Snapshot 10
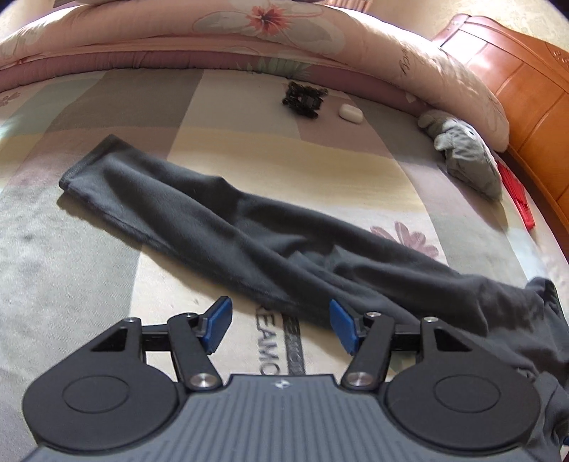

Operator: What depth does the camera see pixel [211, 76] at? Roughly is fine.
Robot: approximately 46 centimetres
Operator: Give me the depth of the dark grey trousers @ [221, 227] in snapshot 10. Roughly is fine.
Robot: approximately 22 centimetres
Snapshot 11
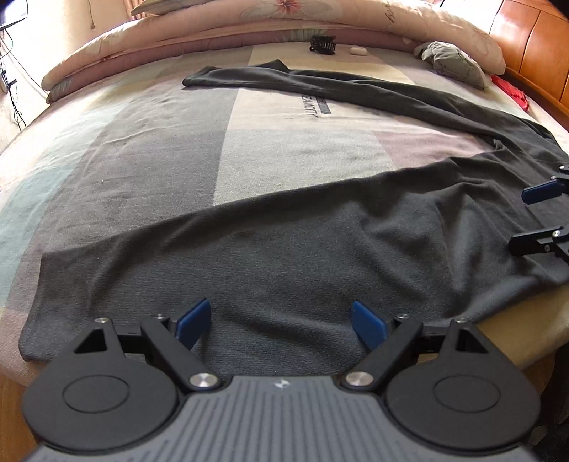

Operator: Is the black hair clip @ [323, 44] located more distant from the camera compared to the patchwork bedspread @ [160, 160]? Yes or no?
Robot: yes
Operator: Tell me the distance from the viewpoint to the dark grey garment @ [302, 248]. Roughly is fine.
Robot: approximately 18 centimetres
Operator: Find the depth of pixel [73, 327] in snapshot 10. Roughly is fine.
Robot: approximately 15 centimetres
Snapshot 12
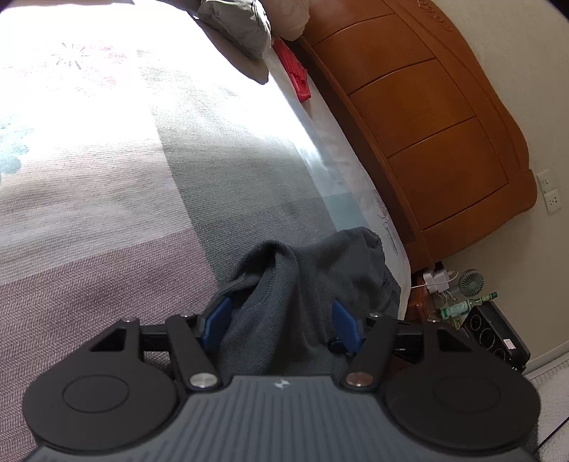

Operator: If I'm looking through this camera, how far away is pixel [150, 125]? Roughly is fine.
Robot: approximately 17 centimetres
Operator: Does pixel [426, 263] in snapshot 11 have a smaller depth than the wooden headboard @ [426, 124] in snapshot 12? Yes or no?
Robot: yes
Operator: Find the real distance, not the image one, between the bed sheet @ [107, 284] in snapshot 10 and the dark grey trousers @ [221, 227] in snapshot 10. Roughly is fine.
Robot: approximately 11 centimetres
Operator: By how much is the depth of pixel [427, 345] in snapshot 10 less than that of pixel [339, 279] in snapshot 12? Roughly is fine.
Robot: 21 centimetres
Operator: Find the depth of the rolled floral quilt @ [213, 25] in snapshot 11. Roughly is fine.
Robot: approximately 61 centimetres
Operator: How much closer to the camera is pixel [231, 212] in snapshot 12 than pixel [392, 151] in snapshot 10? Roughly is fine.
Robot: 22 centimetres
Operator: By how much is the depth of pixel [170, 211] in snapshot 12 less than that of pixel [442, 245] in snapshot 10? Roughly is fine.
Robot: 15 centimetres
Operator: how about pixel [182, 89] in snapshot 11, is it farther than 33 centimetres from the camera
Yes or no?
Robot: yes
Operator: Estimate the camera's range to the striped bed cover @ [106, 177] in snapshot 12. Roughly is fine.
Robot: approximately 13 centimetres
